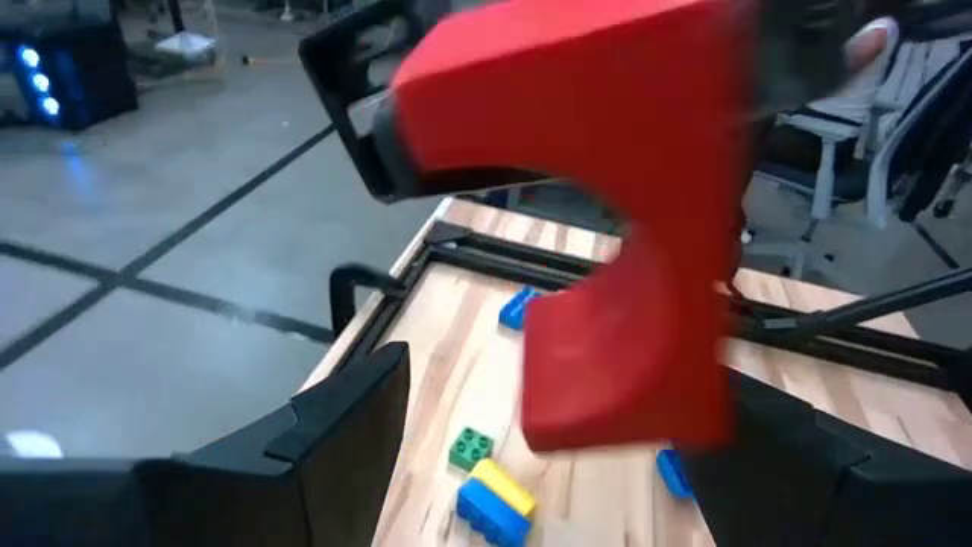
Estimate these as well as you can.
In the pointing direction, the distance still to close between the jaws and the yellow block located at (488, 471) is twenty-five centimetres.
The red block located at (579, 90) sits seven centimetres from the gripper's fingertips.
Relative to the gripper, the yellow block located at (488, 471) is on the left.
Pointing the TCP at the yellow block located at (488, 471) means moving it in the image down.
